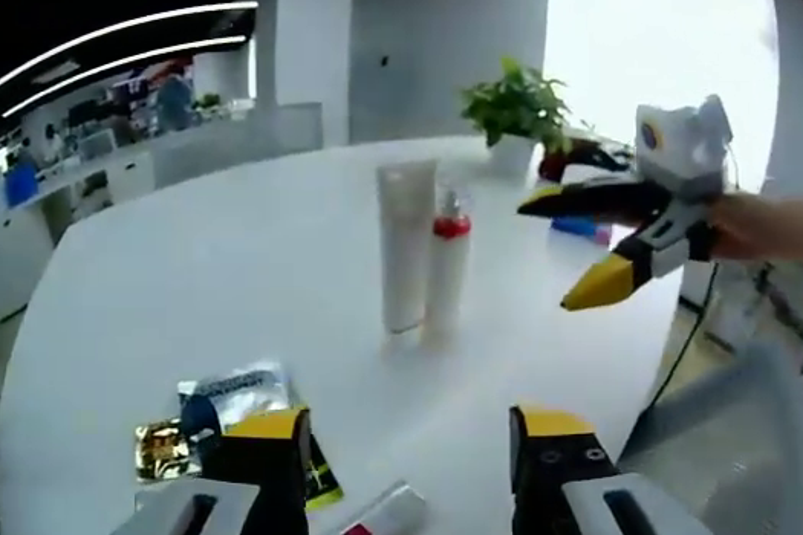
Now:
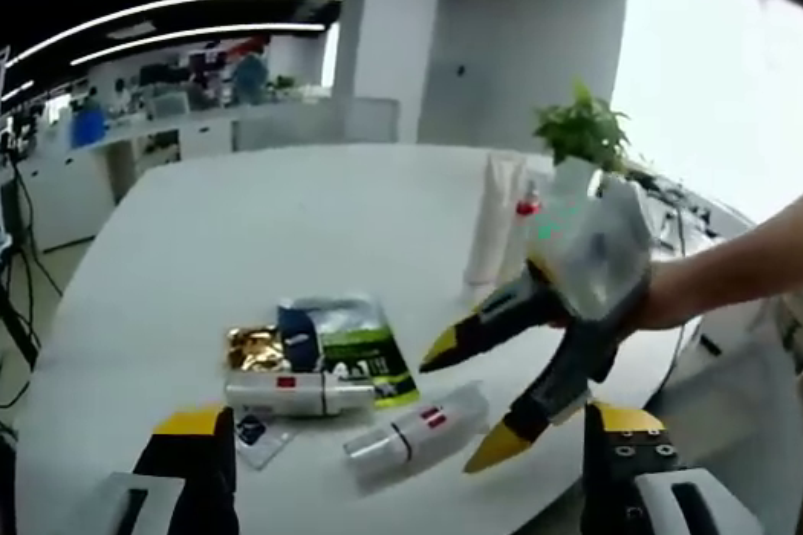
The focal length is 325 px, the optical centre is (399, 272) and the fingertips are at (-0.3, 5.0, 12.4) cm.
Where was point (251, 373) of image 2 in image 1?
[161, 482]
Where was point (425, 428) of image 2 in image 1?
out of view
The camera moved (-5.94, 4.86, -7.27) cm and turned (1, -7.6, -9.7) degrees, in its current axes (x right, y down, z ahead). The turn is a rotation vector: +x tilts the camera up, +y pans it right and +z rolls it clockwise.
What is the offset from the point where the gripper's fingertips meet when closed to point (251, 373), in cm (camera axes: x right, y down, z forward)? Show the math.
Match in image 1: (161, 482)
Lens distortion: too large to triangulate
Depth: about 23.0 cm
Right of the camera: about -11.8 cm
Down from the camera: about 8.1 cm
Offset = (right, down, depth) - fingertips = (-11.8, 8.1, 23.0) - (-0.3, 5.0, 12.4) = (-11.5, 3.1, 10.6) cm
Would closing now pinch that exact spot? no
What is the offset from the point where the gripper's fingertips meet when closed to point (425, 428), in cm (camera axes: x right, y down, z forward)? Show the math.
Match in image 1: out of view, so can't triangulate
Depth: about 21.6 cm
Right of the camera: about 1.9 cm
Down from the camera: about 11.4 cm
Offset = (right, down, depth) - fingertips = (1.9, 11.4, 21.6) - (-0.3, 5.0, 12.4) = (2.2, 6.4, 9.2) cm
Would closing now pinch that exact spot? no
